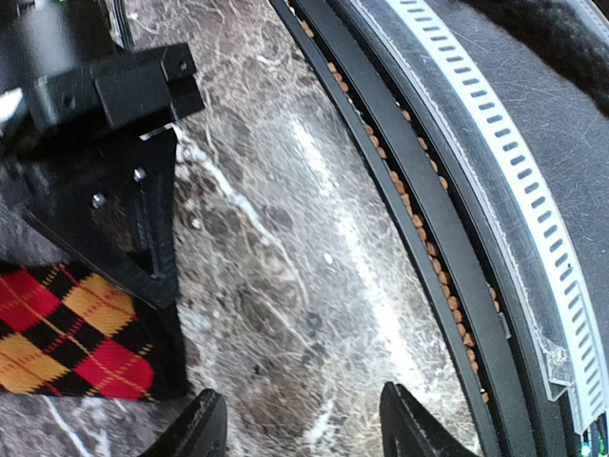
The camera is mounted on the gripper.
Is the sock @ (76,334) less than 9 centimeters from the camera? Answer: No.
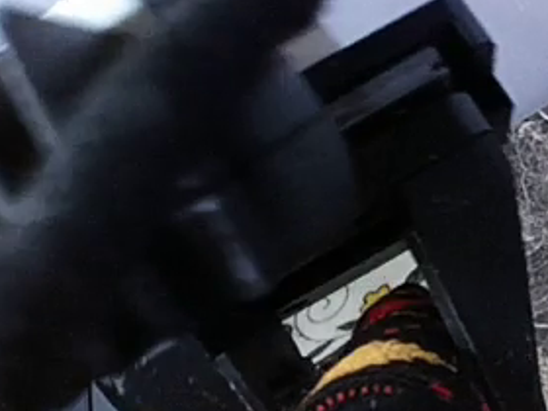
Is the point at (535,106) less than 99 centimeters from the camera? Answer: Yes.
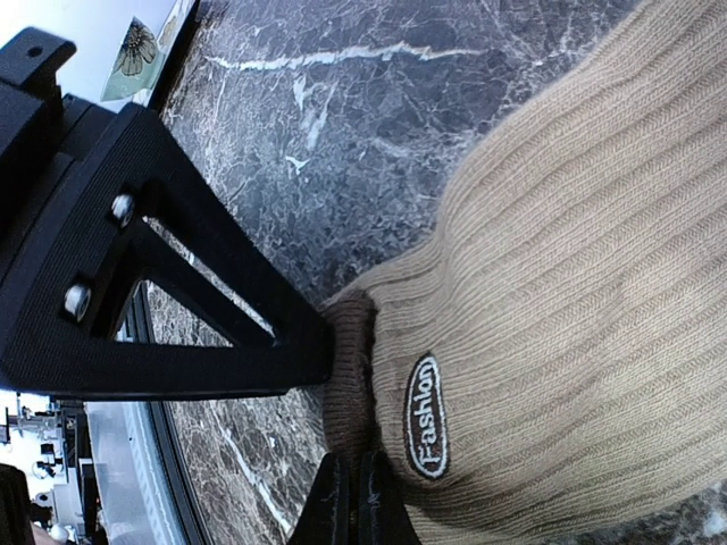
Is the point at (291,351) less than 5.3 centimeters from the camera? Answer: No.
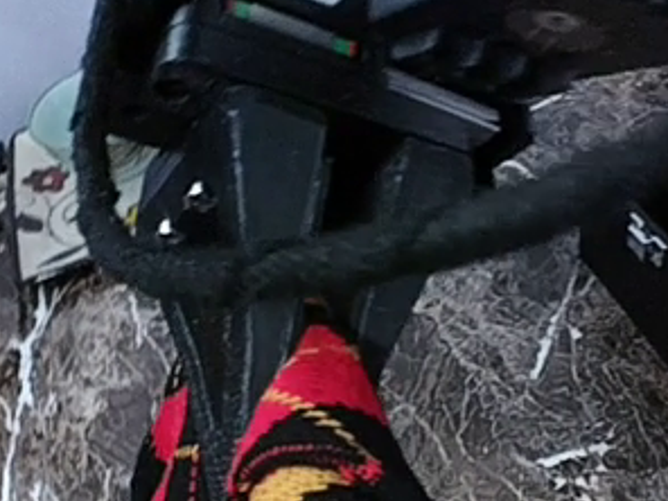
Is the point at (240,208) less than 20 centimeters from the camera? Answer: Yes.
